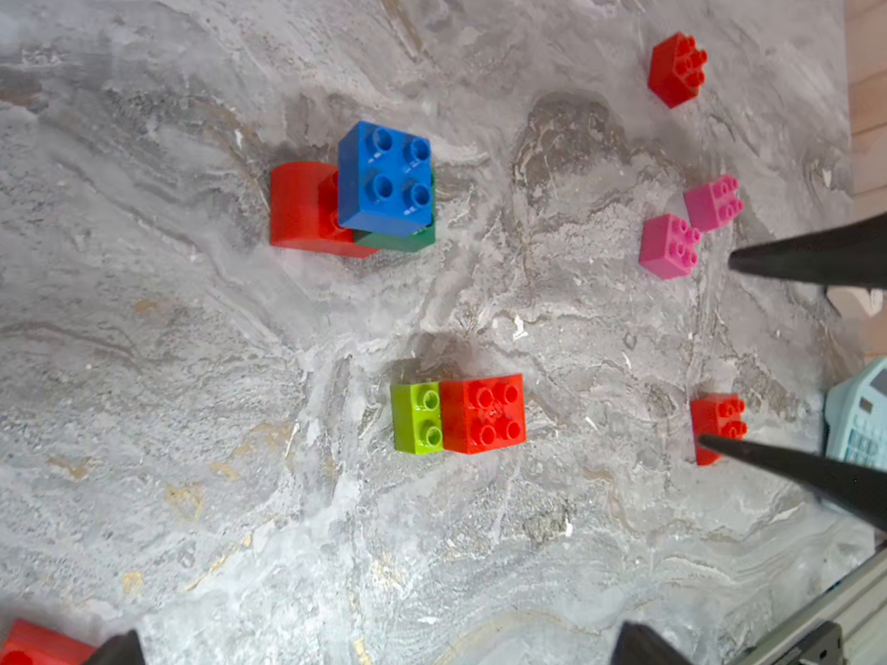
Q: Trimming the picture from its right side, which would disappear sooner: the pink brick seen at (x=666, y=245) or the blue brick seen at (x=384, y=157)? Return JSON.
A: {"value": "the pink brick"}
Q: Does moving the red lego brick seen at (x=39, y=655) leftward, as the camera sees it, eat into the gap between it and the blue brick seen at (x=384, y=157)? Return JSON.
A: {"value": "no"}
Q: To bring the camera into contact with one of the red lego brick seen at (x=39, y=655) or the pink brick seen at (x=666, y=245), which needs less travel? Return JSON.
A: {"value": "the red lego brick"}
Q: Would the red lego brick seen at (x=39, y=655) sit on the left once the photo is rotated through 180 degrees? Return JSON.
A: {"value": "no"}
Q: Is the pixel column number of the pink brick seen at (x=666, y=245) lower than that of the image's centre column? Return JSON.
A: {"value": "no"}
